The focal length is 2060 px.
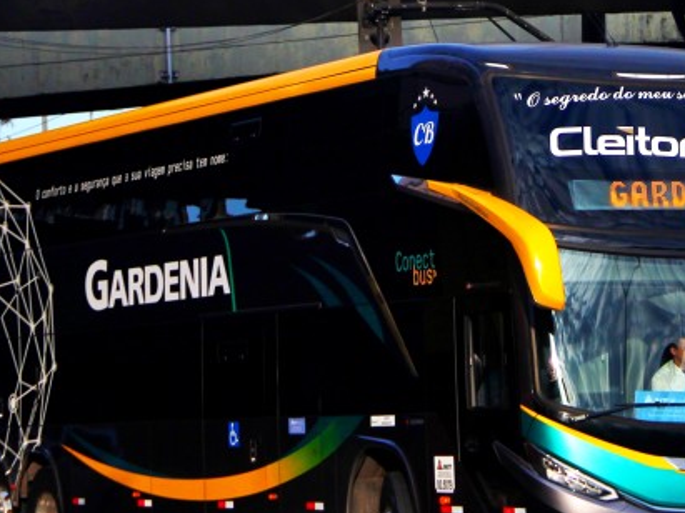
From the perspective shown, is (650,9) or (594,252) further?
(650,9)

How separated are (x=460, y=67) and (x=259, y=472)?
4247mm

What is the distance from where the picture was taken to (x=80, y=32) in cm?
3876

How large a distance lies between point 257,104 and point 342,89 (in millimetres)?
1388

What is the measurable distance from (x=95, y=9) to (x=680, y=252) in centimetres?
1917

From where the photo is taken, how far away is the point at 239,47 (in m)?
38.6

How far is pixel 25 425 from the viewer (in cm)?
2101

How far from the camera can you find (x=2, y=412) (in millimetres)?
21369

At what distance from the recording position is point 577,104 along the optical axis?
14969 mm

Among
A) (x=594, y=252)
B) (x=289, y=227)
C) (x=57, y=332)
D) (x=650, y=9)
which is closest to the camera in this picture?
(x=594, y=252)

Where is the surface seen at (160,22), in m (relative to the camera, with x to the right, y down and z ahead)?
(-2.91, -3.75, 33.22)

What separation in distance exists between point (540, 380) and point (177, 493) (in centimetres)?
530

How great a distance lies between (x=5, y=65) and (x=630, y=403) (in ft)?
86.6

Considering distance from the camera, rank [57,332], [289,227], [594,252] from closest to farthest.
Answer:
[594,252] < [289,227] < [57,332]

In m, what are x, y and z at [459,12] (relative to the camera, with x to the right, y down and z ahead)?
(1.89, -3.95, 33.42)

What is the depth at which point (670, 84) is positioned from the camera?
15.4 metres

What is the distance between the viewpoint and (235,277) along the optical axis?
17.8 metres

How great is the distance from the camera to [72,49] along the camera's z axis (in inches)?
1520

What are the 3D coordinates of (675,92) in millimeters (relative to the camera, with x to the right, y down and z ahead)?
(2479, -1222, 15297)

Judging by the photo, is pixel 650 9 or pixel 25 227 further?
pixel 650 9

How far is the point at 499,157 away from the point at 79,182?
22.6 feet

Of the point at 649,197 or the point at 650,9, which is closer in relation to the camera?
the point at 649,197

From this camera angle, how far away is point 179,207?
18720 millimetres
